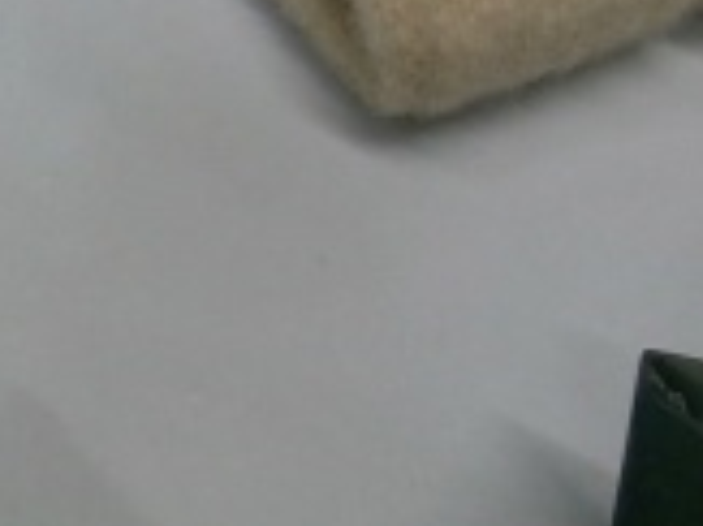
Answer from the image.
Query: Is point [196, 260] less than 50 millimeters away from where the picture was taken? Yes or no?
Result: no
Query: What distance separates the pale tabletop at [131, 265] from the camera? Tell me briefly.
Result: The pale tabletop at [131, 265] appears at a camera distance of 118 millimeters.
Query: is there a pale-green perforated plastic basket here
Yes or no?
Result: no
